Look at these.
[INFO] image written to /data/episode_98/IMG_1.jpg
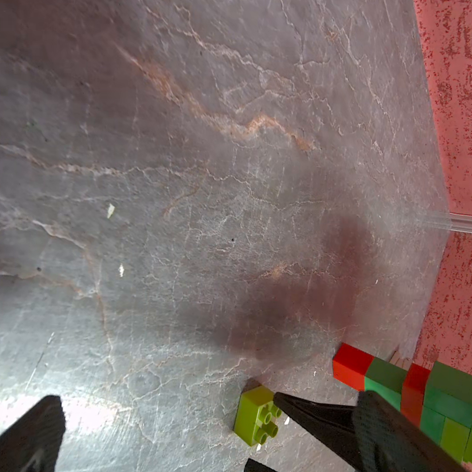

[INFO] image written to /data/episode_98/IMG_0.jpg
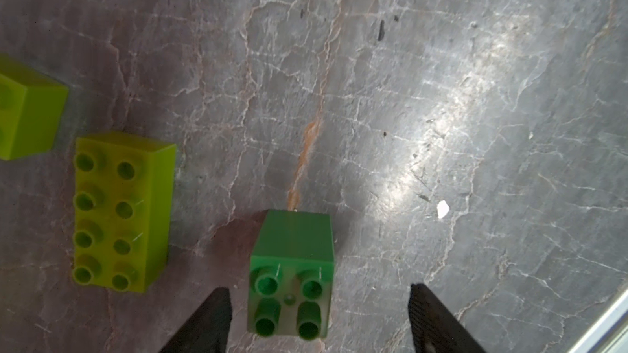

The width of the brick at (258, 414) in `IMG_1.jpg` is 0.03 meters.
